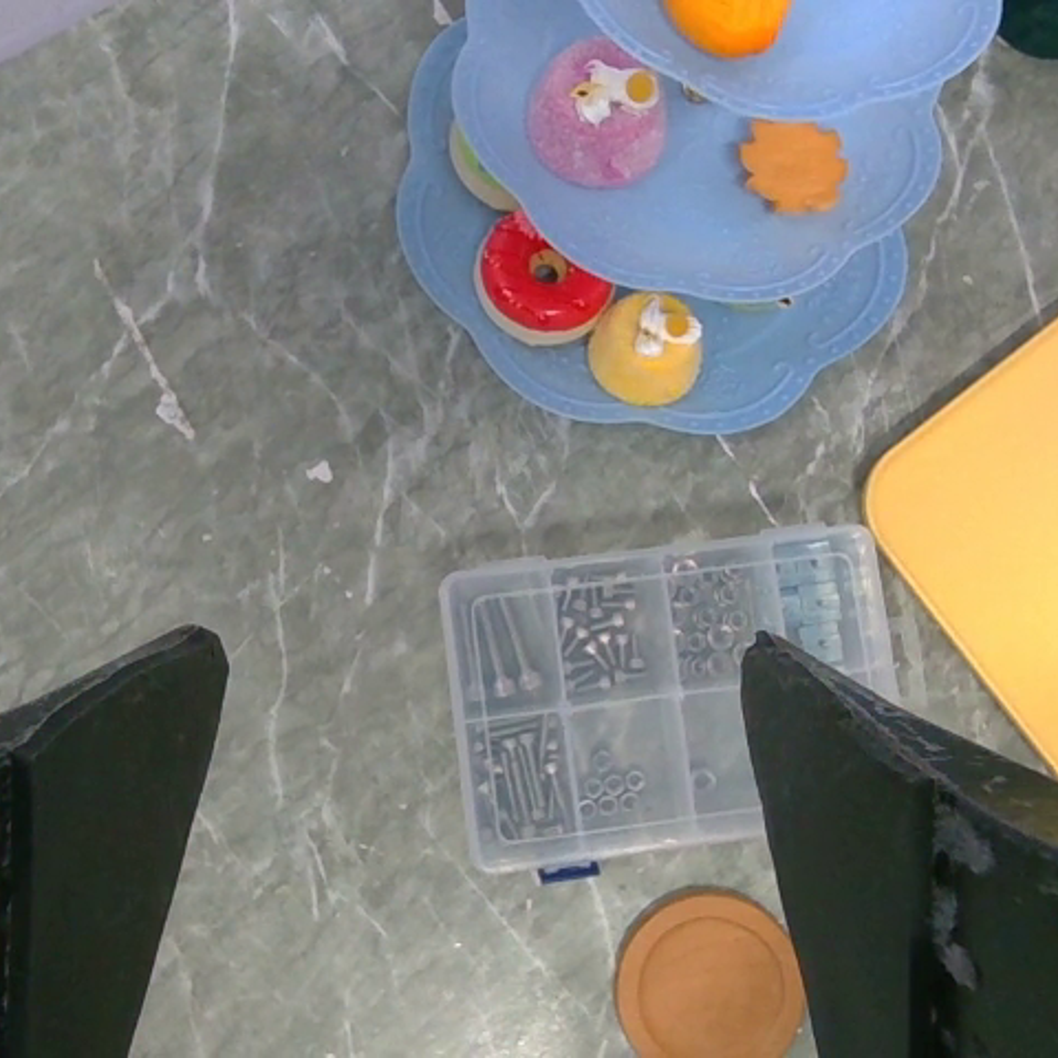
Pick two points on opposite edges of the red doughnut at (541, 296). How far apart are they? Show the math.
Real span ≈ 6.4 cm
Edge pixels: (482, 247), (587, 331)
Span in pixels = √((587 - 482)² + (331 - 247)²) = 134 px
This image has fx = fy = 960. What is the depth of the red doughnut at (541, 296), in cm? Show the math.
Depth = focal length · real span / span in pixels = 960 · 6.4 / 134 = 45.9 cm
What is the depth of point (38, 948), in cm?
9.3
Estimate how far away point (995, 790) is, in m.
0.09
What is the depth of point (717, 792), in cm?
42.2
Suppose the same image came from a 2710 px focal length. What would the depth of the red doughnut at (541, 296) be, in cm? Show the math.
Depth = focal length · real span / span in pixels = 2710 · 6.4 / 134 = 129.4 cm
